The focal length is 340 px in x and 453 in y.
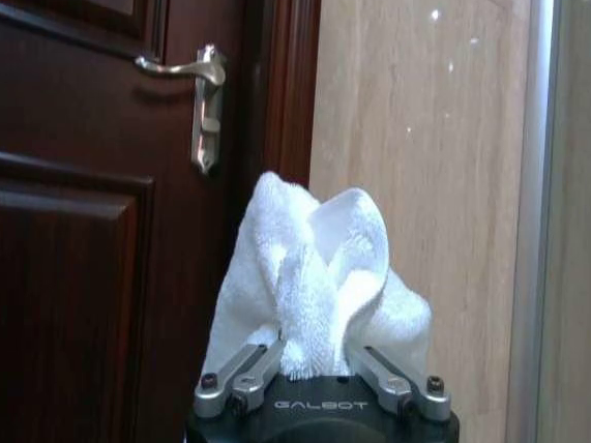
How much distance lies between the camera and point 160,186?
50.7cm

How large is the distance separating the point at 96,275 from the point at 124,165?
0.12 m

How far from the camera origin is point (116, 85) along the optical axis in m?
0.48

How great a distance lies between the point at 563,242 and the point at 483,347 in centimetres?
21.2

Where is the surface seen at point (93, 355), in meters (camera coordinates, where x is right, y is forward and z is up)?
(-0.286, 0.476, -0.142)

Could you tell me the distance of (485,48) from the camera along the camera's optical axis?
2.134 feet

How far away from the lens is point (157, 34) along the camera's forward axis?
50.2cm

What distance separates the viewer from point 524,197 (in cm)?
69.0

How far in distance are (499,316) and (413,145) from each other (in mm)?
331

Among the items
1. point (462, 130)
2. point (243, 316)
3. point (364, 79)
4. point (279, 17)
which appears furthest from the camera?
point (462, 130)

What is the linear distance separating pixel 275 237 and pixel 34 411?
44.2cm

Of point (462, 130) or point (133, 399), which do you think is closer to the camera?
point (133, 399)

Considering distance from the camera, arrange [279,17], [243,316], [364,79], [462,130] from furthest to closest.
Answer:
[462,130] > [364,79] > [279,17] > [243,316]

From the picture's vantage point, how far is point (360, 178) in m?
0.54

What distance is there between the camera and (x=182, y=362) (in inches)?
20.60

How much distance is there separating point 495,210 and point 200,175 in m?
0.56

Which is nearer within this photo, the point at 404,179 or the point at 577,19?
the point at 404,179

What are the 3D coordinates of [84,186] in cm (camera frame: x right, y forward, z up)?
(-29.2, 46.7, 3.6)

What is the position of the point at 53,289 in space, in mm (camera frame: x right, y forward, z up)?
(-327, 454, -69)

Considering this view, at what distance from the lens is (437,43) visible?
59.8 centimetres

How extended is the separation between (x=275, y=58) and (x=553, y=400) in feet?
2.25

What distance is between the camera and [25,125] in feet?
1.44

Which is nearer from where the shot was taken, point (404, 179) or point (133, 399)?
point (133, 399)
